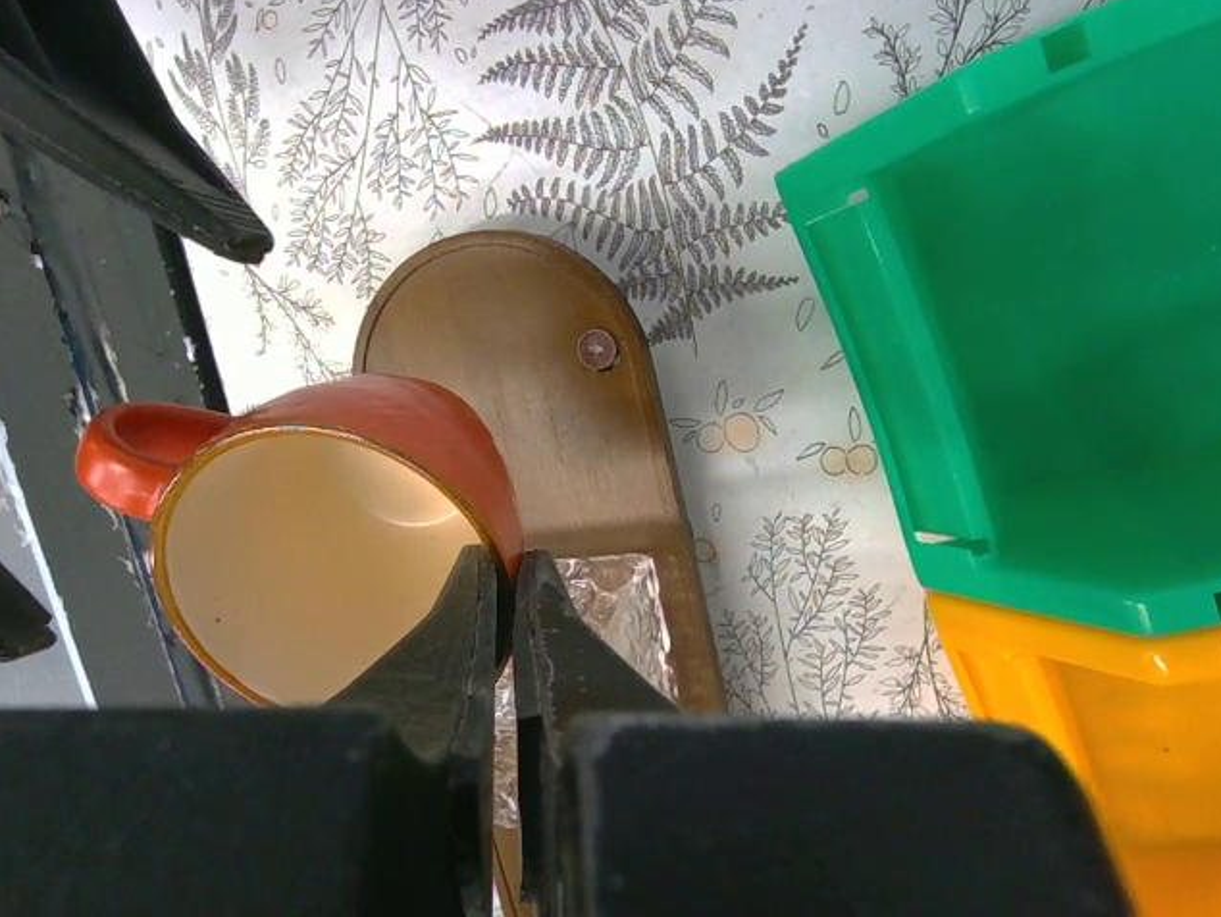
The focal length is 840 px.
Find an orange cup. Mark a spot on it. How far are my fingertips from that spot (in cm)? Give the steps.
Where the fingertips would meet: pixel (509, 566), depth ≈ 14.9 cm
Orange cup: pixel (316, 501), depth ≈ 16.4 cm
Forward = object depth − fingertip depth = 16.4 − 14.9 = 1.5 cm
Right of the fingertips ≈ -3.8 cm
Down from the fingertips ≈ -1.1 cm
Straight-line distance = √(forward² + right² + down²) = √(1.5² + (-3.8)² + (-1.1)²) = 4.2 cm
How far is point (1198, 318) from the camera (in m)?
0.212
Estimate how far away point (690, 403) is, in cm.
26.7
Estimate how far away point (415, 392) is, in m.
0.152
